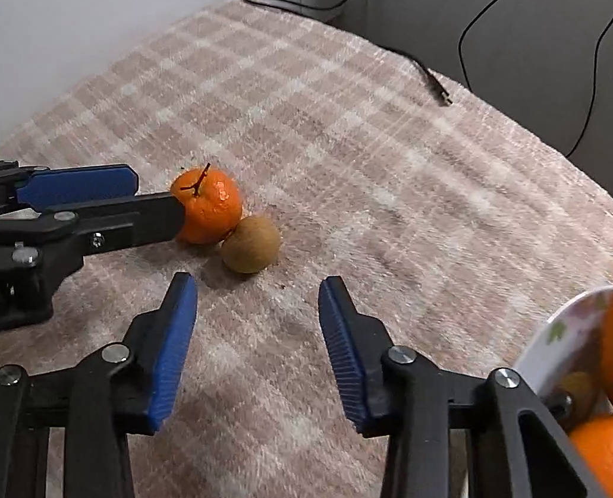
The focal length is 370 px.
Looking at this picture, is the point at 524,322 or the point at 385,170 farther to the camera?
the point at 385,170

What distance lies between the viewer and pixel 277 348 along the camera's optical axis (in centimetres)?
16.0

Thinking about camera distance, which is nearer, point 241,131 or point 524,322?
point 524,322

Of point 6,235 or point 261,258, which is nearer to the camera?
point 6,235

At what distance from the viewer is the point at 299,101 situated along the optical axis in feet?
0.75

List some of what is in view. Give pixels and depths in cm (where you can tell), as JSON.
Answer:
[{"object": "stem", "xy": [197, 184], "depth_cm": 16.0}, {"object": "white flowered plate", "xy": [555, 342]}, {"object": "brown kiwi", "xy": [251, 245], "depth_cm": 16.3}]

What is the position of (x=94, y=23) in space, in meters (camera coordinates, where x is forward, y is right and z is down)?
(0.232, -0.179, -0.191)

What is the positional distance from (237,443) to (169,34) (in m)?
0.32

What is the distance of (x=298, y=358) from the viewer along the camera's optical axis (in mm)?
158

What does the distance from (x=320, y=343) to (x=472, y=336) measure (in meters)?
0.07

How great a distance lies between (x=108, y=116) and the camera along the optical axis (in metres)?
0.22

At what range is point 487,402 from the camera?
0.241 feet

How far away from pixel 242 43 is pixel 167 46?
66mm

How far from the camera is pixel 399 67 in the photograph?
0.26 m

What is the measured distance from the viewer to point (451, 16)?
1.358 feet

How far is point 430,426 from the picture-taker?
63 mm

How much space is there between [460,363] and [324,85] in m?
0.20

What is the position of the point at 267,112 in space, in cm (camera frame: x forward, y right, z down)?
(22.5, -2.4, -8.8)
